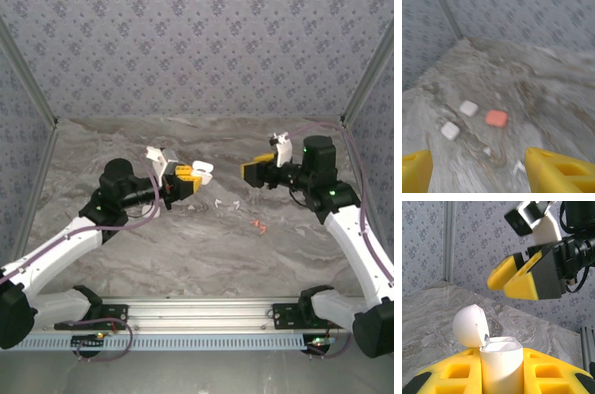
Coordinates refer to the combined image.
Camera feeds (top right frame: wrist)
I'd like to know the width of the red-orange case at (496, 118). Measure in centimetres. 6.1
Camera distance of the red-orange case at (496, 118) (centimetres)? 42.9
